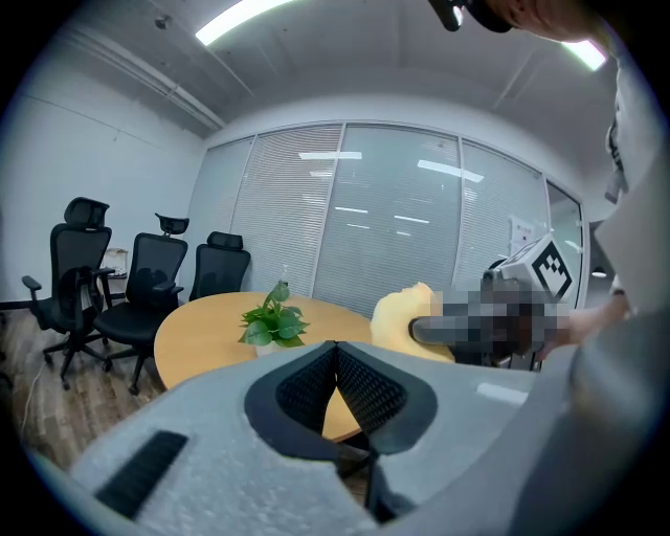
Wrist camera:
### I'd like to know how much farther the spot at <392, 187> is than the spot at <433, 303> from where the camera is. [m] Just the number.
1.04

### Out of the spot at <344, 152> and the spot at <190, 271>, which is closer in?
spot at <344, 152>

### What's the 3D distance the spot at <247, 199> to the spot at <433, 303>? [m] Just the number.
1.93

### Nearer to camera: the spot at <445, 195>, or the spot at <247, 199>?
spot at <445, 195>

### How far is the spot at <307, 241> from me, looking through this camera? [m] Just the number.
1.37

